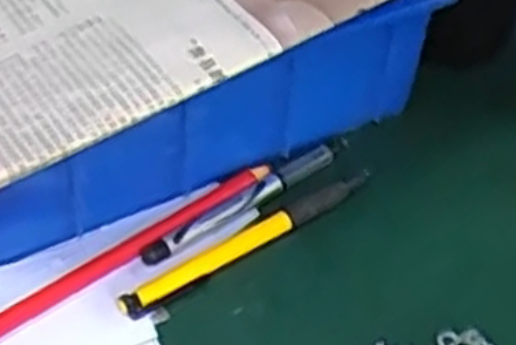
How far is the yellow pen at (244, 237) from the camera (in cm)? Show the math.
Edge pixels: (123, 311), (366, 175)
Actual span parallel to the image plane ≈ 12.7 cm
Apparent span = √((366 − 123)² + (311 − 175)²) = 278 px
Focal length ≈ 970 px
Distance from the camera = focal length × actual span ÷ apparent span = 970 × 12.7 ÷ 278 = 44.3 cm
